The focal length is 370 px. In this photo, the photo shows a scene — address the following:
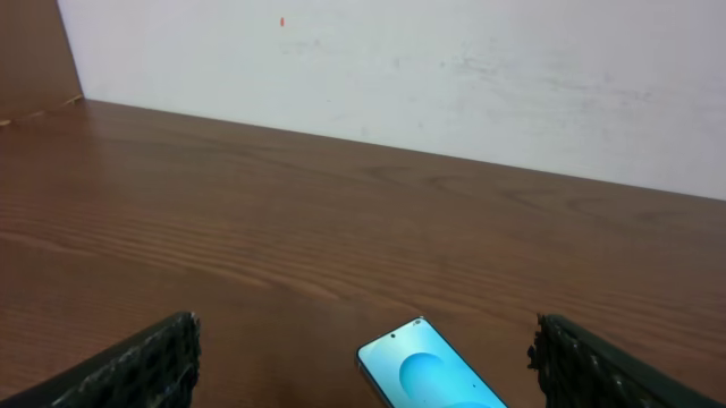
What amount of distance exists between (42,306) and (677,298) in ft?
1.89

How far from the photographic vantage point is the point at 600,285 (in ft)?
1.25

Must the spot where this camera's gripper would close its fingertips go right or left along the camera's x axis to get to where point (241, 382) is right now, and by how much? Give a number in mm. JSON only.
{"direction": "left", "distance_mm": 83}

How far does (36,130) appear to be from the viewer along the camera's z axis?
50.8cm

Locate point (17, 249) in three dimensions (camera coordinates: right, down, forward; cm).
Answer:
(-30.5, 4.0, 32.0)

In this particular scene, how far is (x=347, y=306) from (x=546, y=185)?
407 millimetres

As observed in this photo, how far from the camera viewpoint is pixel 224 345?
0.878 feet

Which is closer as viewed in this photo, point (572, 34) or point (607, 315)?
point (607, 315)

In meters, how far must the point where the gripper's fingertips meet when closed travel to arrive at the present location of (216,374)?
0.20

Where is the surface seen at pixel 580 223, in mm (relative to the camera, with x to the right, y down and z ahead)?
(283, 25, 484)

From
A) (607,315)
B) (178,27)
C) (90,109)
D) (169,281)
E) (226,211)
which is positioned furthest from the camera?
(90,109)

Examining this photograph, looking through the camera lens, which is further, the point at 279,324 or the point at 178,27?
the point at 178,27

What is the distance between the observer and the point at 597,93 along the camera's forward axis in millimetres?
543

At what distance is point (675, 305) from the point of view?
369mm

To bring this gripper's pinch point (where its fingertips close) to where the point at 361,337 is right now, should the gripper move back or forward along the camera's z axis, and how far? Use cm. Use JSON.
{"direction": "forward", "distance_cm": 19.5}

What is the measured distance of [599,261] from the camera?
417mm

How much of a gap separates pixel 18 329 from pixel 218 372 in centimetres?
14.7

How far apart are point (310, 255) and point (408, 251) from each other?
103 millimetres

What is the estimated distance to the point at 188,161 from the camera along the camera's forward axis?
1.613 ft

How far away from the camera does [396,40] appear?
0.53 meters

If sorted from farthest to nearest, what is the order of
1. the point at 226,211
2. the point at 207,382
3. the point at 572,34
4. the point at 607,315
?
the point at 572,34 > the point at 226,211 > the point at 607,315 > the point at 207,382

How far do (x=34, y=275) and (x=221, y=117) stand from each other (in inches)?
15.26

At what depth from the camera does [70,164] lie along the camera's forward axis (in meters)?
0.45

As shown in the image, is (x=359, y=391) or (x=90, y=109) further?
(x=90, y=109)

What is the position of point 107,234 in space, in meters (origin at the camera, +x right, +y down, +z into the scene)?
(-0.249, 0.028, 0.351)

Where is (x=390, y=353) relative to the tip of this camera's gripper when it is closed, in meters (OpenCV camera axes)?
(0.019, 0.076, 0.176)

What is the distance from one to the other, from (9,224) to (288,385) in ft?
1.04
